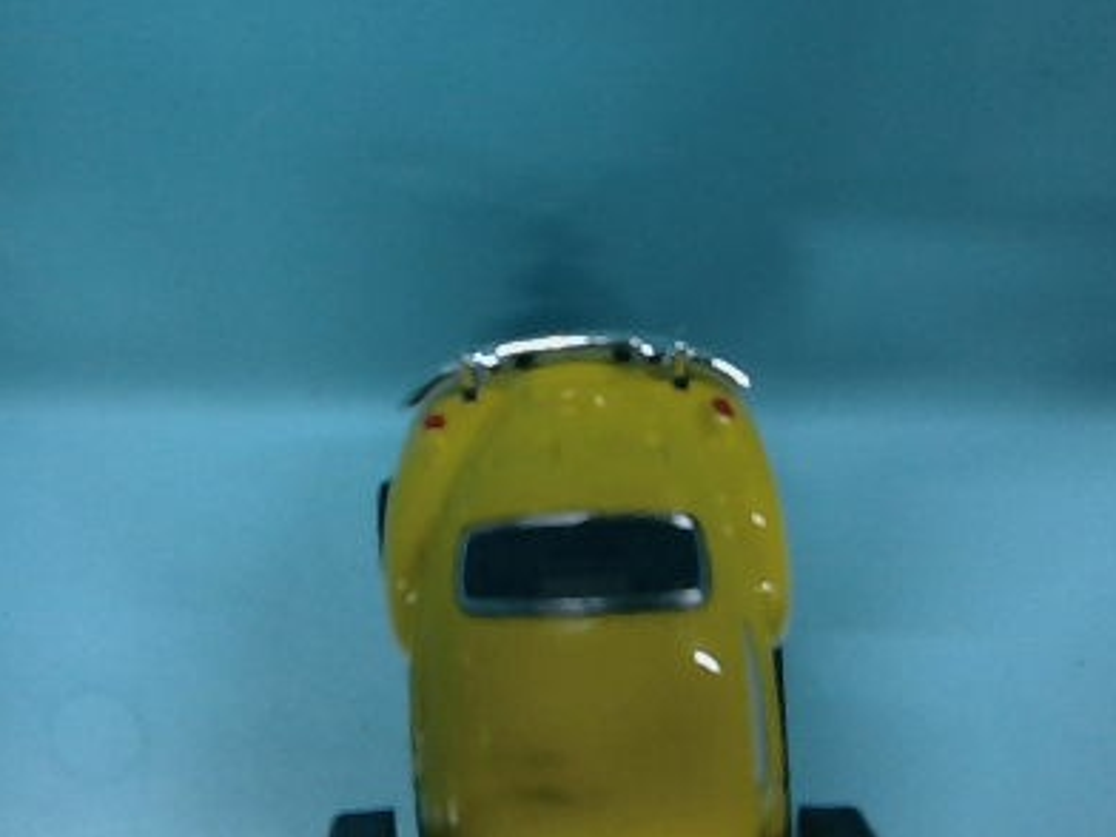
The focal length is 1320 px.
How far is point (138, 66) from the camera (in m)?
0.179
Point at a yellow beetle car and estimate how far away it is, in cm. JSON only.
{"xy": [579, 522], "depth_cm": 14.1}
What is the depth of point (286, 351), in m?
0.185
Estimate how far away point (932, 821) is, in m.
0.194
